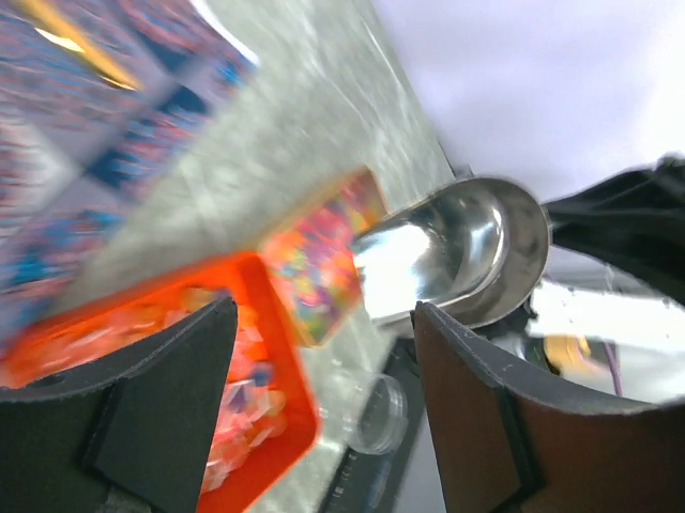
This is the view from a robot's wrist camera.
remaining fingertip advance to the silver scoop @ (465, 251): 12.3 centimeters
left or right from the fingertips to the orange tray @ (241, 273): left
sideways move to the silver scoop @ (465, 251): 9.7 centimeters to the right
